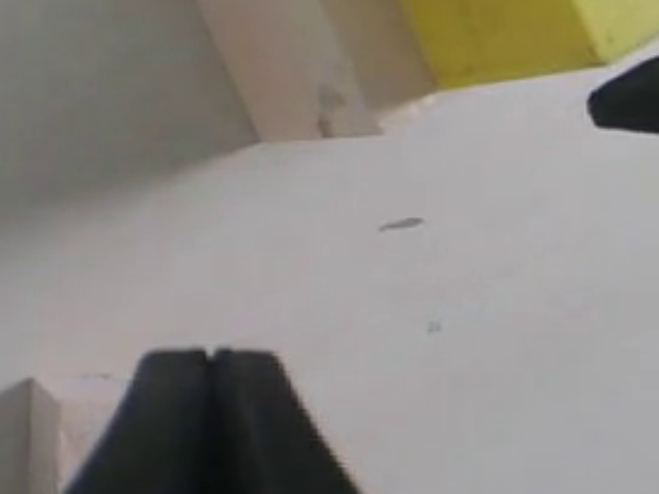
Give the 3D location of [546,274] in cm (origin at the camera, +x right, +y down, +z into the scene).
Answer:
(6.5, 0.8, 37.5)

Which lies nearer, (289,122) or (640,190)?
(289,122)

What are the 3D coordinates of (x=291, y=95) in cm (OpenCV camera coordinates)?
(-0.9, -3.8, 30.0)

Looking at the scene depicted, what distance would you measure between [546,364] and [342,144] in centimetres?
9.3

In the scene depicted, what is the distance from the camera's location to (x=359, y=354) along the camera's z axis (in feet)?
1.156

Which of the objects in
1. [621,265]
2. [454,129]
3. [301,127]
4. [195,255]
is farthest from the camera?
[621,265]

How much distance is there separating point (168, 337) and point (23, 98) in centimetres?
7.7

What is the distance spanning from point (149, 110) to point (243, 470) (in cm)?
24.0

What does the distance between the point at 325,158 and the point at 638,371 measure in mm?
123

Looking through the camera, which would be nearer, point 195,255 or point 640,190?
point 195,255

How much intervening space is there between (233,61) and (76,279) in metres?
0.073

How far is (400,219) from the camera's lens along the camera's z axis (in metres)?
0.355

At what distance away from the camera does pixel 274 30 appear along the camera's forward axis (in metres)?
0.288

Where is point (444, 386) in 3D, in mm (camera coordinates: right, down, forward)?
(33, 40, 363)

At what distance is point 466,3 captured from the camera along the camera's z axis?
0.241m

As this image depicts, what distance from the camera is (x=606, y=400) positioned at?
15.16 inches

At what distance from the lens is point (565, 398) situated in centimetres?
37.9

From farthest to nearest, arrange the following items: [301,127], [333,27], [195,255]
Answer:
[195,255] → [301,127] → [333,27]

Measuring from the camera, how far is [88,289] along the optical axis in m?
0.320

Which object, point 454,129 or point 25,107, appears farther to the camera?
point 454,129

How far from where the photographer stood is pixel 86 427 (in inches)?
11.16

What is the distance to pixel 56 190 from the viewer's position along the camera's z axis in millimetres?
315

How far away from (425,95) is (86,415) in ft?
0.358
